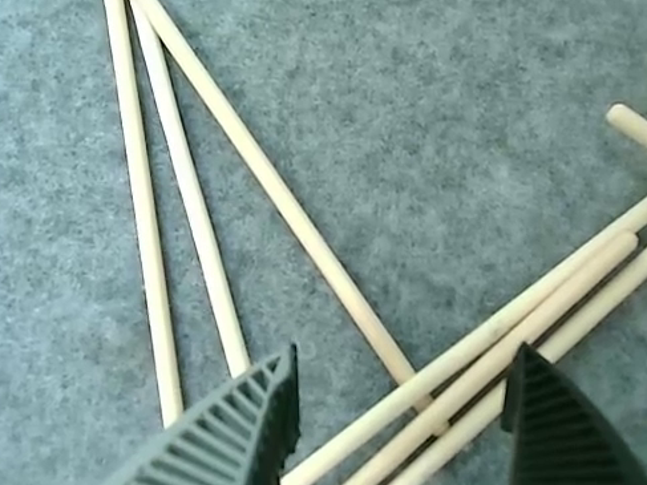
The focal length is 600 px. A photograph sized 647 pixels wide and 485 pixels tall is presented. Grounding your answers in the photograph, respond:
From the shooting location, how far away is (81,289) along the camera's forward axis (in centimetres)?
14.7

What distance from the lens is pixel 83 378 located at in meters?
0.146

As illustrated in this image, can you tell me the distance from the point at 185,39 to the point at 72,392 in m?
0.088

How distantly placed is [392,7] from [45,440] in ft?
0.430

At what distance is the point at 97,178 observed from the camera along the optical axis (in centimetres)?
14.9

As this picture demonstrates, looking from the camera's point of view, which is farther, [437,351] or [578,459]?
[437,351]

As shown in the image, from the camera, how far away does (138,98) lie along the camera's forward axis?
0.489 ft

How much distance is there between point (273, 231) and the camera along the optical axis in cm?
14.2

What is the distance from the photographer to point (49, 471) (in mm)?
146

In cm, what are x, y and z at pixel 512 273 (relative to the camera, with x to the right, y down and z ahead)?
(4.3, 0.7, 13.6)

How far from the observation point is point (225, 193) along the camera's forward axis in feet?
0.472

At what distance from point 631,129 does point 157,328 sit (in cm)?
11.5

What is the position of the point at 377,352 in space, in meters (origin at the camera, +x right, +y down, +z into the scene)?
(0.012, 0.024, 0.131)

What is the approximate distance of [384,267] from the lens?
0.139 metres

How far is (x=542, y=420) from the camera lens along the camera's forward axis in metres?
0.096

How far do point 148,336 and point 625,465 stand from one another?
104 millimetres

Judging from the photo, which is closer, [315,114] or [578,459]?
[578,459]

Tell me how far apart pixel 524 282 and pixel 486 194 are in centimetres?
2.2

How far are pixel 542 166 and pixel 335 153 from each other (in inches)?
1.89

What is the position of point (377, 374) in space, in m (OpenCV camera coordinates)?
(0.012, 0.030, 0.136)

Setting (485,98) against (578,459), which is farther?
(485,98)
